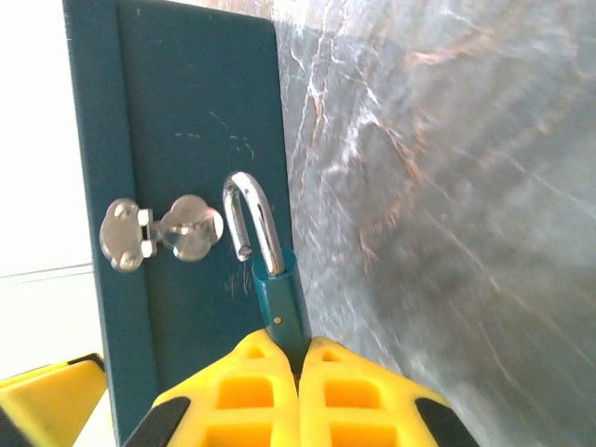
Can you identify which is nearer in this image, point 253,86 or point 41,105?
point 253,86

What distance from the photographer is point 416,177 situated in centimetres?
9.5

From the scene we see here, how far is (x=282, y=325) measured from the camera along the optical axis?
0.085m

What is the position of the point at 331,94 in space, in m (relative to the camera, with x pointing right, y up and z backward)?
(0.010, 0.042, -0.122)

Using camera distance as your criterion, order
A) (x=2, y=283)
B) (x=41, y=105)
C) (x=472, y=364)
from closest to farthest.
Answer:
(x=472, y=364) → (x=41, y=105) → (x=2, y=283)

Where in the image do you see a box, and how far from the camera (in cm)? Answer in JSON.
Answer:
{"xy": [186, 121], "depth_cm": 13.1}

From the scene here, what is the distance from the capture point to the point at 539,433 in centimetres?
7.4

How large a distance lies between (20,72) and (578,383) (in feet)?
1.892

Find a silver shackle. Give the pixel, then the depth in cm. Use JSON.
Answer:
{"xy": [264, 230], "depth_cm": 8.3}

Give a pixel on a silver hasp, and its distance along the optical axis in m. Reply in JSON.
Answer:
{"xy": [158, 233], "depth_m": 0.124}

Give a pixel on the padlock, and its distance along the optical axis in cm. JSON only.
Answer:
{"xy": [280, 300], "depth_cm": 8.4}

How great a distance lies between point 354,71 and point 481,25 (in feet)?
0.137

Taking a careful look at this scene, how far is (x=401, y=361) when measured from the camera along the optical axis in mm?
107

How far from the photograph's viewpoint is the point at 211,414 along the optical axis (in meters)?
0.060

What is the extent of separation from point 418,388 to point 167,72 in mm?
123

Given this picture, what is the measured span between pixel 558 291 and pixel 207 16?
140 mm

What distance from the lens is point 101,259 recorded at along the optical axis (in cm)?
11.6

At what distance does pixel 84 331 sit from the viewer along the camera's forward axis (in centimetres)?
77.5

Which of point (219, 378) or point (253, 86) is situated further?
point (253, 86)

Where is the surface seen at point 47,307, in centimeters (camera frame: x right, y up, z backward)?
(-54.4, -18.7, -77.2)

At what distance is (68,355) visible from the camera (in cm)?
74.1
